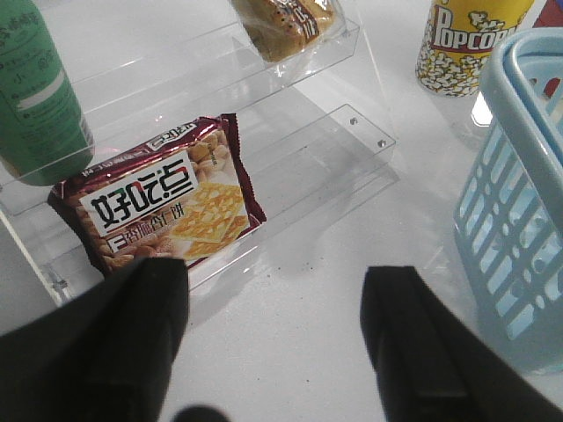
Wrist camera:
Question: am i right that the spot at pixel (497, 25) is further from camera than the spot at pixel (381, 55)
True or false?
Answer: False

Question: From this vantage point, how far off is the spot at pixel (215, 395)? Measure in millimeters.
Answer: 333

Question: Along the viewing direction, how far away is the spot at pixel (528, 272)? Measure in millimeters.
Answer: 307

Question: For this image, is the spot at pixel (113, 170) less than 130 mm away from the camera? True or false?
Answer: False

Question: how far away is the spot at pixel (215, 395) from the spot at pixel (163, 228)
Measure in millimeters.
Answer: 134

Question: distance the spot at pixel (497, 25) and the spot at pixel (528, 272)
Measure in millimeters.
Answer: 291

Question: Does the gap between the lens and the spot at pixel (99, 151) exceed 100 mm? True or false?
Answer: True

Question: Is the spot at pixel (163, 228) less than 600 mm out from the lens? True or false?
Answer: True

